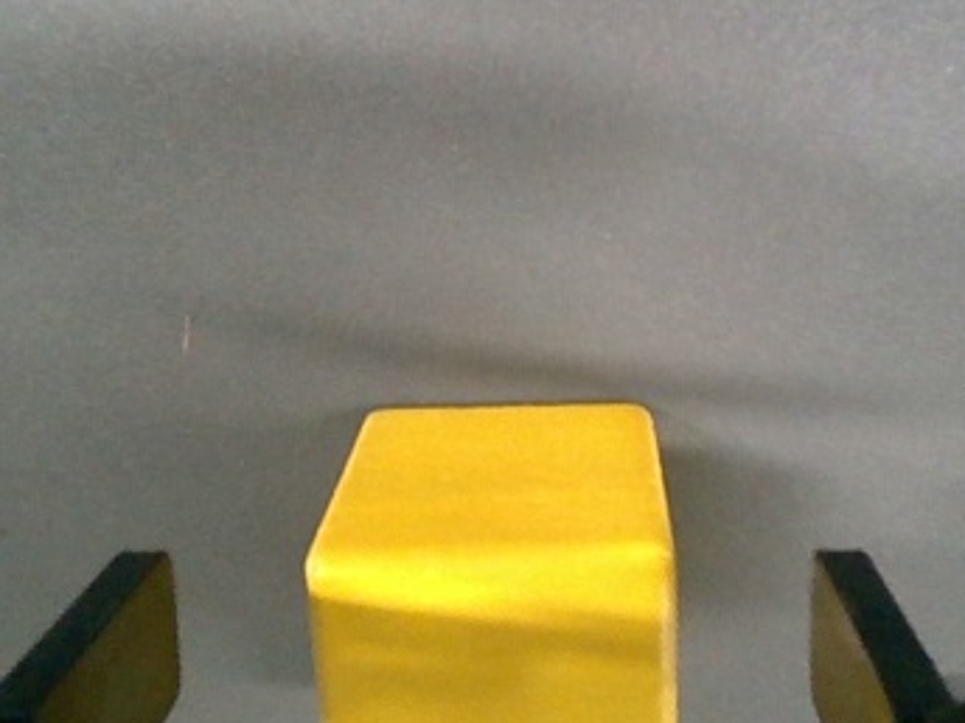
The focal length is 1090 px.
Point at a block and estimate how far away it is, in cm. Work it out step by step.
Location: (489, 567)
Endpoints: (313, 634), (675, 627)
Size in the image = sqrt((675 - 313)^2 + (634 - 627)^2) = 362 px
True size: about 4.9 cm
Depth = focal length * true size / size in the image = 1090 * 4.9 / 362 = 14.8 cm
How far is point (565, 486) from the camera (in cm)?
16.2
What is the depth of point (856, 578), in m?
0.137
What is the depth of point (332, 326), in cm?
19.0
